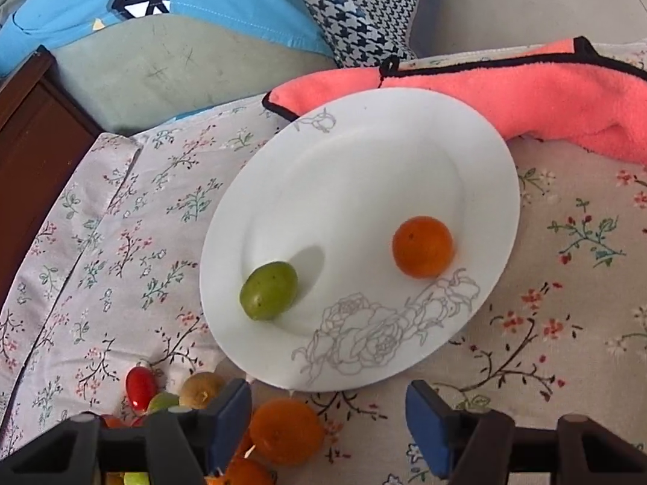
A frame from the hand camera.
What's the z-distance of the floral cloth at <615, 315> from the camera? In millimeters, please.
I'd say 178 millimeters.
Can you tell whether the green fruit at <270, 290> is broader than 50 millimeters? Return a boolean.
False
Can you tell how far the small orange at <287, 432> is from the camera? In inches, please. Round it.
About 8 inches from the camera.
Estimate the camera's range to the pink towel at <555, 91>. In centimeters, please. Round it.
Maybe 21 centimeters.
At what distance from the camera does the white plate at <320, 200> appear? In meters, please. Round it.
It's roughly 0.28 meters from the lens.
